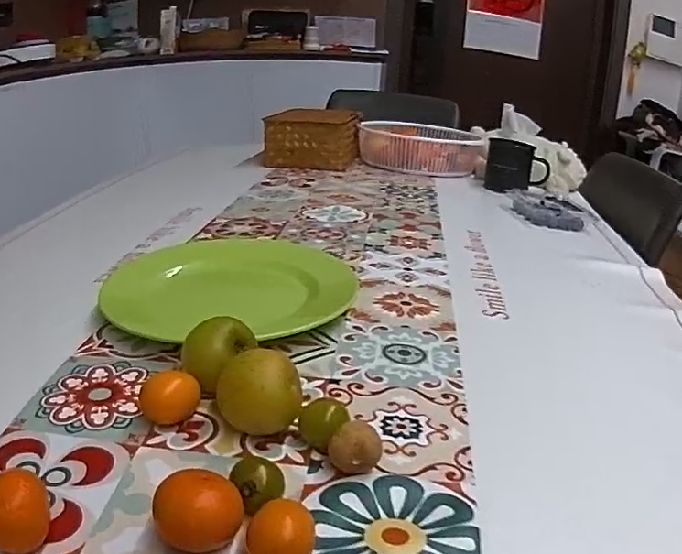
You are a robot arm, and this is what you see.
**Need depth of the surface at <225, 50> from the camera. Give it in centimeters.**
The surface at <225, 50> appears at a camera distance of 211.0 cm.

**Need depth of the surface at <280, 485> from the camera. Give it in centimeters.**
The surface at <280, 485> appears at a camera distance of 26.1 cm.

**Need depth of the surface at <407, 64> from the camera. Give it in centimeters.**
The surface at <407, 64> appears at a camera distance of 238.2 cm.

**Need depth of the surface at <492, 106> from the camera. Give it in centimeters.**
The surface at <492, 106> appears at a camera distance of 245.7 cm.

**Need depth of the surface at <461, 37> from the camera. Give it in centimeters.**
The surface at <461, 37> appears at a camera distance of 236.0 cm.

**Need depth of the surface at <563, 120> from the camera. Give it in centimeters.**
The surface at <563, 120> appears at a camera distance of 243.1 cm.

